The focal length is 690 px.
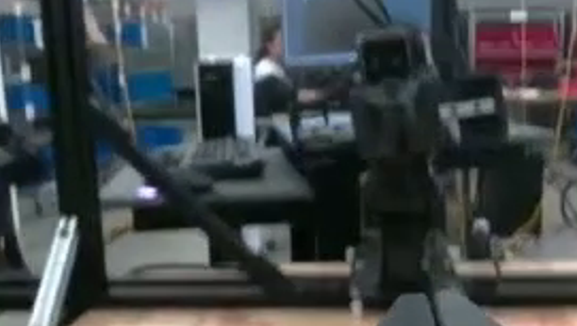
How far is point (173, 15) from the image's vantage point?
5.262m

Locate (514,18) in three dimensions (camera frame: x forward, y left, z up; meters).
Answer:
(5.109, -1.694, 1.081)

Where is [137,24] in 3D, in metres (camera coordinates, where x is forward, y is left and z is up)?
(5.301, 1.090, 1.008)

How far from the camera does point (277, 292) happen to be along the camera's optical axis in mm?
796

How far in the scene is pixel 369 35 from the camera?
24.80 inches

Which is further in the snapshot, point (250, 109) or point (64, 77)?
point (250, 109)

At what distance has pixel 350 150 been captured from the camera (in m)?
1.204

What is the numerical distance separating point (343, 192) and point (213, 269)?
1.264 ft

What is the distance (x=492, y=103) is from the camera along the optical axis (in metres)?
0.597

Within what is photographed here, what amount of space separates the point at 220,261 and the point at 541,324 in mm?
417

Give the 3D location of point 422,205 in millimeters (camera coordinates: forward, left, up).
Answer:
(730, -144, -46)

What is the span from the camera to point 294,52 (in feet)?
5.237

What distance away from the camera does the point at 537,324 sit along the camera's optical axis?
704mm

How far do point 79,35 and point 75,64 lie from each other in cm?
3.2

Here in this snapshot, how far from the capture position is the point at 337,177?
3.979 feet

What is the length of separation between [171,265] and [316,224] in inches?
14.07

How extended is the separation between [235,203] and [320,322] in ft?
1.448

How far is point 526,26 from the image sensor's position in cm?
509.7

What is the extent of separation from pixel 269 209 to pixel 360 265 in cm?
35.0
